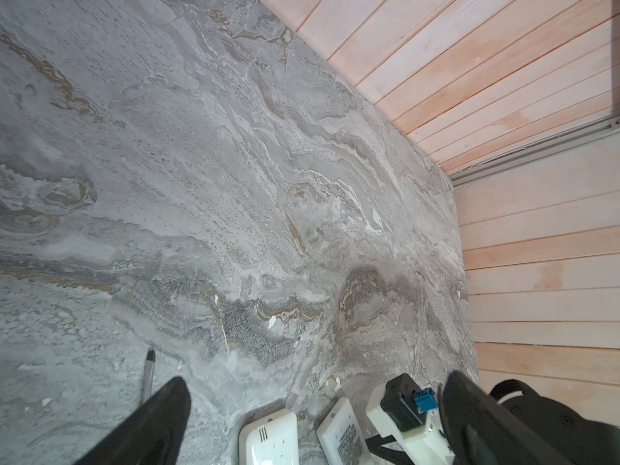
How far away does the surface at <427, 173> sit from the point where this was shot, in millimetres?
~634 millimetres
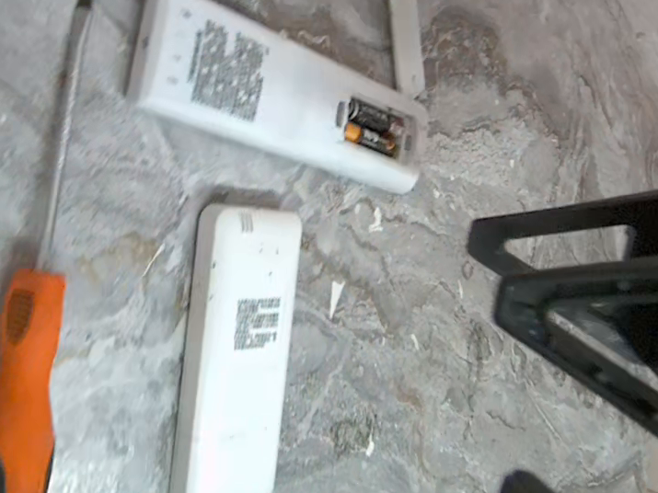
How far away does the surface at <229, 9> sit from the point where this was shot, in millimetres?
~249 millimetres
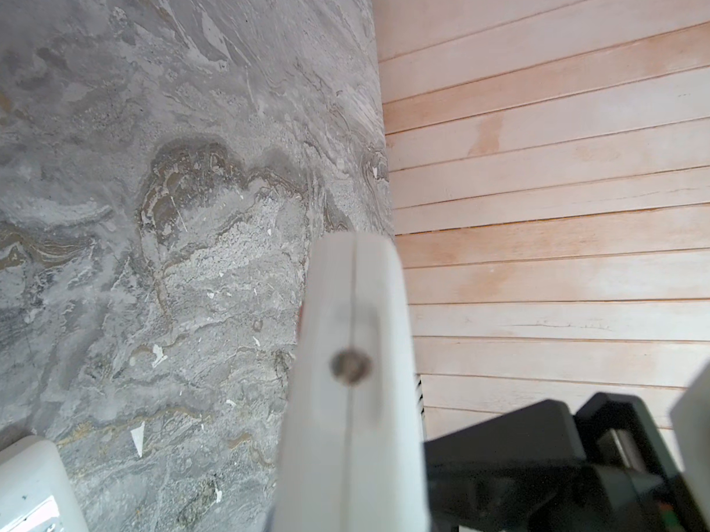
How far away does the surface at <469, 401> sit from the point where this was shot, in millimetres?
~805 millimetres
